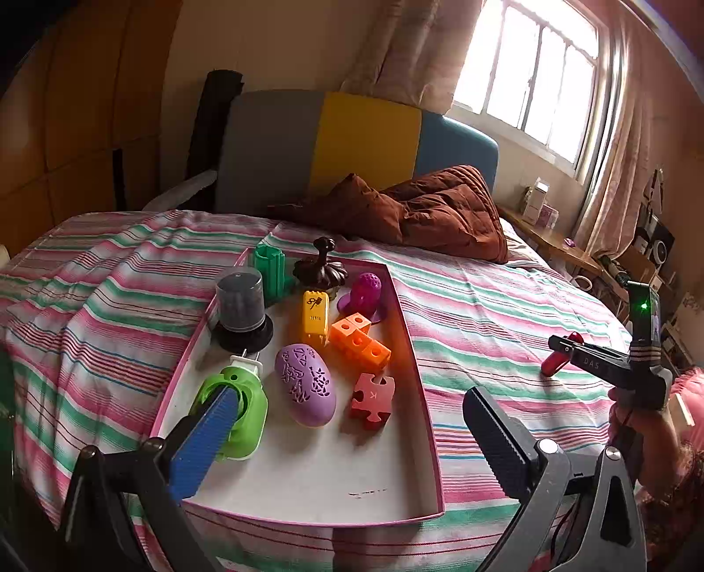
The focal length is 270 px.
the pink tray at <421, 397> or the headboard at <353, 145> nearer camera: pink tray
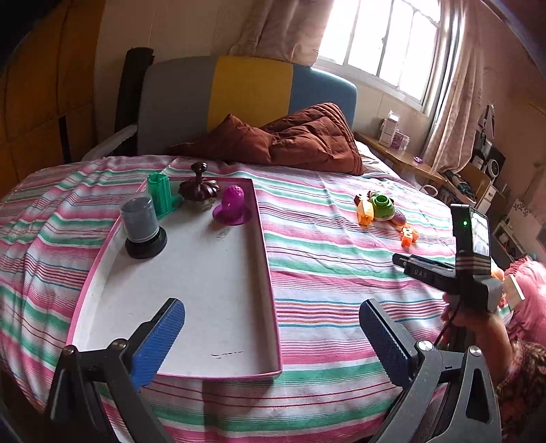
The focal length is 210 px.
the point at <446, 278> or the round flange at <232, 204> nearer camera: point at <446, 278>
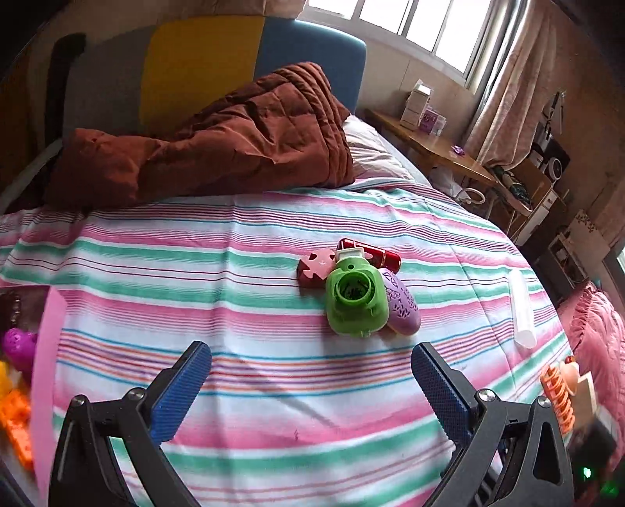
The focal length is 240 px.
the purple oval case at <402, 308> or the brown quilt at <219, 137> nearer camera: purple oval case
